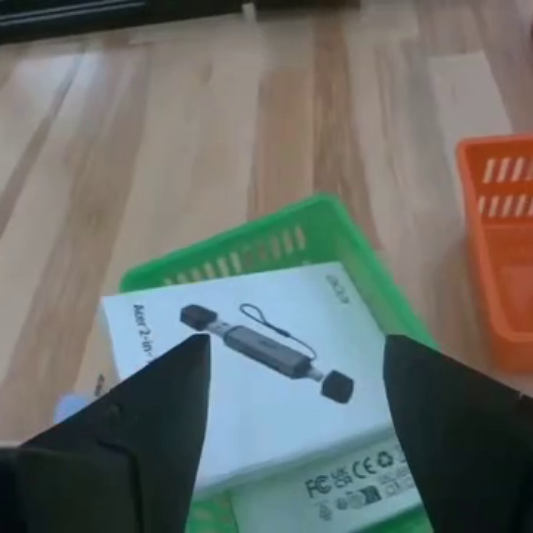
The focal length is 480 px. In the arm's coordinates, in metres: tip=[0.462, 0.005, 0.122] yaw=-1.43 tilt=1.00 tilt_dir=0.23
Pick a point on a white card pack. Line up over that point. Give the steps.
White card pack: pixel (252, 393)
Going straight down, the gripper lands at: (313, 441)
Error right in the picture ~ -0.021 m
Error up in the picture ~ 0.018 m
Picture right, in the arm's axes = (cos(yaw), sin(yaw)) = (cos(-1.43), sin(-1.43)) = (0.140, -0.990)
Picture up, in the arm's axes = (-sin(yaw), cos(yaw)) = (0.990, 0.140)
Move = error right * picture right + error up * picture up = -0.021 * (0.140, -0.990) + 0.018 * (0.990, 0.140) = (0.015, 0.023) m
Goal = tip + move = (0.462, 0.005) + (0.015, 0.023) = (0.477, 0.028) m
Distance to move = sqrt(0.015**2 + 0.023**2) = 0.027 m
Lined up before the move (within 0.02 m)? 0.027 >= 0.02, so no
